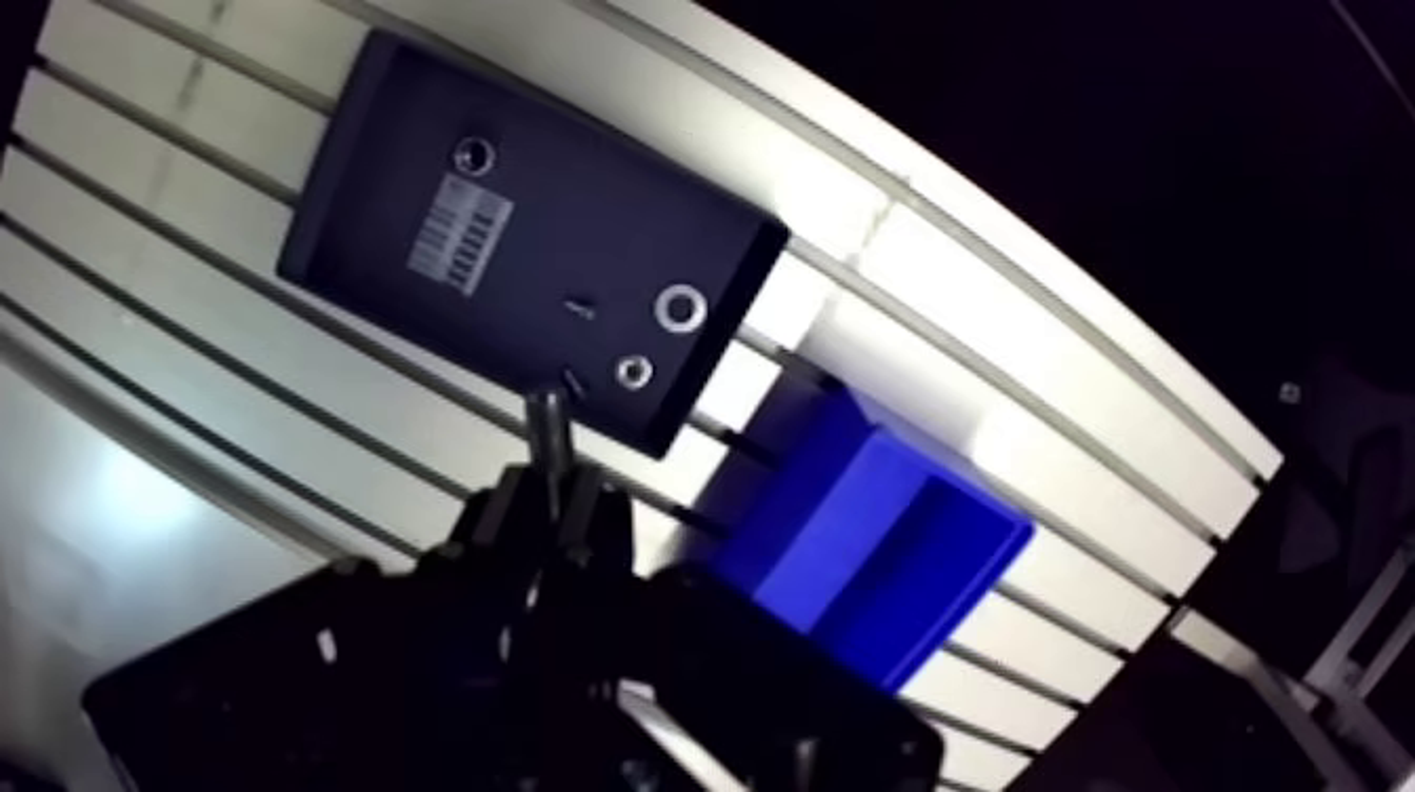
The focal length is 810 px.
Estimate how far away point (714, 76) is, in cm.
35.3
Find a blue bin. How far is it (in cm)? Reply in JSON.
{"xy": [872, 546], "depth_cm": 43.9}
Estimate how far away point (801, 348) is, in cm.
39.5
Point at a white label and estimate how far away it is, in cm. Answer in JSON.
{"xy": [468, 215], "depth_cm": 35.8}
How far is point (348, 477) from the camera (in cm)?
41.3
